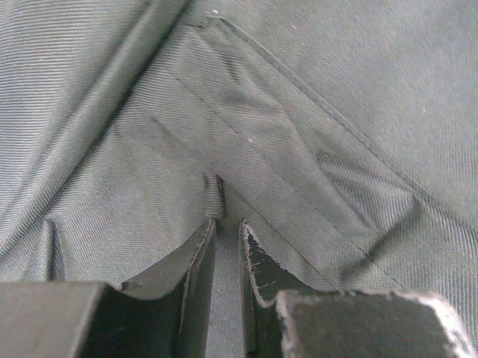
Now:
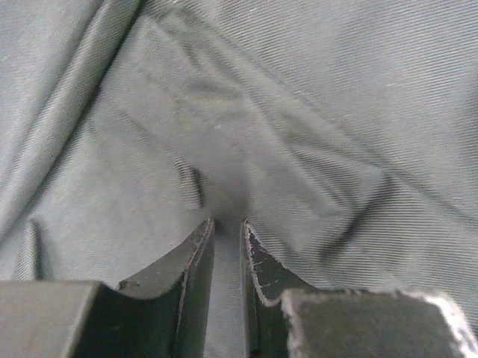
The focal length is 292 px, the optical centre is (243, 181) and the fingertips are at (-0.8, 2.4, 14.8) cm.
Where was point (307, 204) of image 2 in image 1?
[331, 222]
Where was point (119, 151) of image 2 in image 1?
[145, 157]
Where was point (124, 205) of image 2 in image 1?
[144, 210]
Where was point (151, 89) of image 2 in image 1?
[186, 99]
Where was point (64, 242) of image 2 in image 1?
[79, 243]
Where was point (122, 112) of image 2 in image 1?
[153, 118]
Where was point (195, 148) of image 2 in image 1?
[224, 158]
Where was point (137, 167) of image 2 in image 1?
[161, 172]
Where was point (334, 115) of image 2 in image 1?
[366, 136]
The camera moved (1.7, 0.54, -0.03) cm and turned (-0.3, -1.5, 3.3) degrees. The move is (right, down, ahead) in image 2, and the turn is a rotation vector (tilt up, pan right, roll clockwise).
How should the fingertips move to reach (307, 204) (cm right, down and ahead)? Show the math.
Same point in image 1: (331, 222)
Lens distortion: small
Without the rotation = (331, 222) rotated by (0.3, 1.5, -3.3) degrees = (342, 215)
Shift in x = 342 − 307 = 35 px
Pixels from centre = 342 − 243 = 99 px
Depth = (focal length × move right − pixels from centre × move ahead) ÷ shift = (292 × 1.7 − 99 × (-0.03)) ÷ 35 = (496.4 − (-2.97)) ÷ 35 = 499.37 ÷ 35 = 14.3 cm
Right of the camera = (x − centre x) × depth ÷ focal length = (307 − 243) × 14.3 ÷ 292 = 3.1 cm
Down from the camera = (y − centre y) × depth ÷ focal length = (204 − 181) × 14.3 ÷ 292 = 1.1 cm
From the fingertips = (right, down, depth) − fingertips = (3.1, 1.1, 14.3) − (-0.8, 2.4, 14.8) = (3.9, -1.3, -0.5) cm
Is that point where the fingertips would close? maybe
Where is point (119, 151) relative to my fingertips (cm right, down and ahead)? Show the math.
Same point in image 1: (145, 157)
Lens distortion: small
Without the rotation = (145, 157) rotated by (0.3, 1.5, -3.3) degrees = (152, 161)
Shift in x = 152 − 119 = 33 px
Pixels from centre = 152 − 243 = -91 px
Depth = (focal length × move right − pixels from centre × move ahead) ÷ shift = (292 × 1.7 − (-91) × (-0.03)) ÷ 33 = (496.4 − 2.73) ÷ 33 = 493.67 ÷ 33 = 15.0 cm
Right of the camera = (x − centre x) × depth ÷ focal length = (119 − 243) × 15.0 ÷ 292 = -6.4 cm
Down from the camera = (y − centre y) × depth ÷ focal length = (151 − 181) × 15.0 ÷ 292 = -1.5 cm
From the fingertips = (right, down, depth) − fingertips = (-6.4, -1.5, 15.0) − (-0.8, 2.4, 14.8) = (-5.6, -3.9, 0.2) cm
Is that point where the fingertips would close? no
